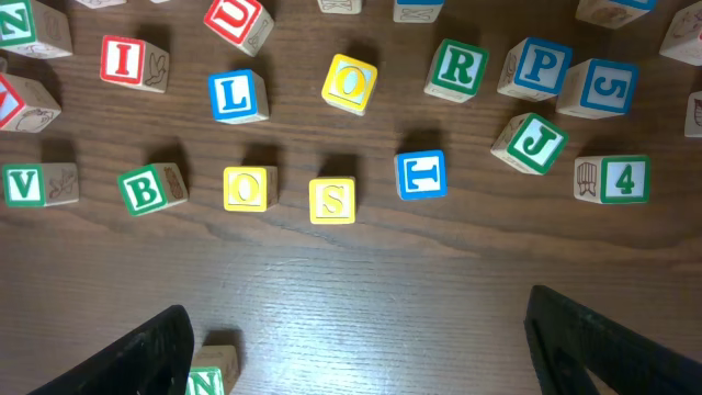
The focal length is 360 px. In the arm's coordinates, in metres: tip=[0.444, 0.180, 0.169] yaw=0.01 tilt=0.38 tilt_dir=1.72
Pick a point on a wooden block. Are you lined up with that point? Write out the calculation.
Wooden block: at (35, 32)
Where the gripper would land: (361, 229)
Error right in the picture ≈ -0.221 m
Error up in the picture ≈ 0.135 m
Picture right, in the arm's axes = (cos(yaw), sin(yaw)) = (cos(0.01), sin(0.01)) = (1.000, 0.010)
Picture up, in the arm's axes = (-sin(yaw), cos(yaw)) = (-0.010, 1.000)
Move = error right * picture right + error up * picture up = -0.221 * (1.000, 0.010) + 0.135 * (-0.010, 1.000) = (-0.222, 0.133) m
Goal = tip + move = (0.444, 0.180) + (-0.222, 0.133) = (0.222, 0.313) m
Length of the move = sqrt((-0.222)^2 + 0.133^2) = 0.259 m
Lined up (within 0.02 m)? 0.259 >= 0.02, so no
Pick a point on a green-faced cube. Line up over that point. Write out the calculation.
Green-faced cube: at (459, 64)
Where the gripper would land: (361, 229)
Error right in the picture ≈ 0.061 m
Error up in the picture ≈ 0.111 m
Picture right, in the arm's axes = (cos(yaw), sin(yaw)) = (cos(0.01), sin(0.01)) = (1.000, 0.010)
Picture up, in the arm's axes = (-sin(yaw), cos(yaw)) = (-0.010, 1.000)
Move = error right * picture right + error up * picture up = 0.061 * (1.000, 0.010) + 0.111 * (-0.010, 1.000) = (0.060, 0.112) m
Goal = tip + move = (0.444, 0.180) + (0.060, 0.112) = (0.504, 0.292) m
Length of the move = sqrt(0.060^2 + 0.112^2) = 0.127 m
Lined up before moving (within 0.02 m)? 0.127 >= 0.02, so no
